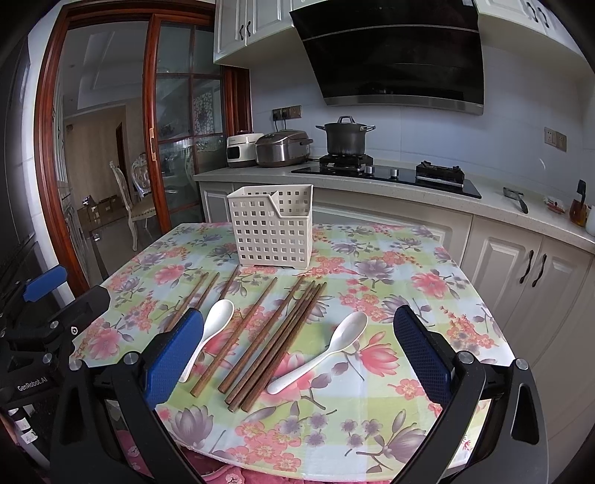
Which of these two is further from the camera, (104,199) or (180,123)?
(104,199)

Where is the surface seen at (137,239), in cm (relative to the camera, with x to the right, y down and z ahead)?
(-204.7, -8.2, 238.7)

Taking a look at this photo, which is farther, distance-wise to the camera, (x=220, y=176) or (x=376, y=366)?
(x=220, y=176)

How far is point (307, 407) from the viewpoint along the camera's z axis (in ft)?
0.648

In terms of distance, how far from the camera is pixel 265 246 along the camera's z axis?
0.432m

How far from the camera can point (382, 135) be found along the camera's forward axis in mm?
1161

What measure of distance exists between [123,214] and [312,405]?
5082 mm

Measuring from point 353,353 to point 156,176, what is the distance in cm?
150.9

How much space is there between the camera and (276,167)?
123.8cm

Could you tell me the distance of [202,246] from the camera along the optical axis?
0.560 meters

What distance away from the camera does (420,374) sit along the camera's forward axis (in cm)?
7.5

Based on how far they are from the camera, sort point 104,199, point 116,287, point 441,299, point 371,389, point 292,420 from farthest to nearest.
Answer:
point 104,199 > point 116,287 > point 441,299 > point 371,389 > point 292,420

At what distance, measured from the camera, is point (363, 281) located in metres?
0.399

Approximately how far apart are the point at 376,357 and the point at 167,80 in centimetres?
182.3

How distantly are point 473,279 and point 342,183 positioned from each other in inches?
23.89

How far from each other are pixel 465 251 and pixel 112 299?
100.1 centimetres

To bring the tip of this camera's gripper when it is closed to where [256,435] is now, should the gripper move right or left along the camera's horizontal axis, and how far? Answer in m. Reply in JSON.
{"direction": "left", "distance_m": 0.043}

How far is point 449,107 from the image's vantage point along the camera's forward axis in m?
0.801

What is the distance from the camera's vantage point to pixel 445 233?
2.168 feet

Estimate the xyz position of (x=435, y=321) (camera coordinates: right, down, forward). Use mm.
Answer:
(206, 114, 289)

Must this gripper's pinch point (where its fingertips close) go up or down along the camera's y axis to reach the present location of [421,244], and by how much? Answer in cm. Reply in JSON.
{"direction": "up", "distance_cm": 4.0}

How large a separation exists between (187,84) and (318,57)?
974 millimetres

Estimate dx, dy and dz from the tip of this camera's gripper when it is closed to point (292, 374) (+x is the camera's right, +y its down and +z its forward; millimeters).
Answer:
(-9, 111, 105)

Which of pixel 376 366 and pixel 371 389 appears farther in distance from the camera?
pixel 376 366

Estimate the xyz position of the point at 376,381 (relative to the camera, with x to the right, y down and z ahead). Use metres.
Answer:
(0.088, 0.154, 0.219)

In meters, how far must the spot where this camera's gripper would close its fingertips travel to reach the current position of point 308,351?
0.170

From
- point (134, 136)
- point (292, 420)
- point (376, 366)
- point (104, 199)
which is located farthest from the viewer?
point (104, 199)
